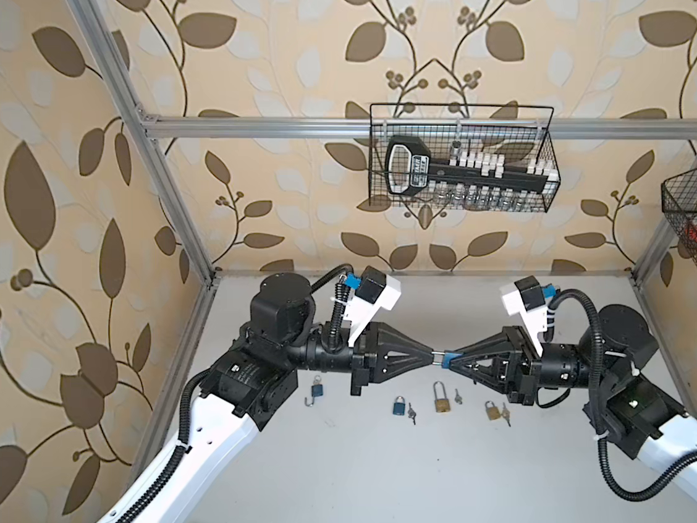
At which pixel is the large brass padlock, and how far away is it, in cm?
(442, 404), 97.8 cm
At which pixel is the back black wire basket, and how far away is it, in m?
(451, 157), 0.833 m
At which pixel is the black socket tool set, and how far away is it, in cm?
(468, 177), 84.7 cm
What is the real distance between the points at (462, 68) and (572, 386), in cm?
63.8
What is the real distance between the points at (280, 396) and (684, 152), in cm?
100.7
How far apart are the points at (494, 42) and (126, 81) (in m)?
0.703
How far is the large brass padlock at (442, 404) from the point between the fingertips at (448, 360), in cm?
41.6
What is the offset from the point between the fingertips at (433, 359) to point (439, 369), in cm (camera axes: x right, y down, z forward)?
0.7, 1.3, 0.4
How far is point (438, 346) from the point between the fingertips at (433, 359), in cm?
1.8
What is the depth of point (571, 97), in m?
0.902
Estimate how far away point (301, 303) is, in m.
0.502
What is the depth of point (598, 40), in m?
0.827
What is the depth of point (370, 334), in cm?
55.2
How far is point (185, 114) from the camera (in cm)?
94.1
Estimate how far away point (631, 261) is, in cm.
124.0
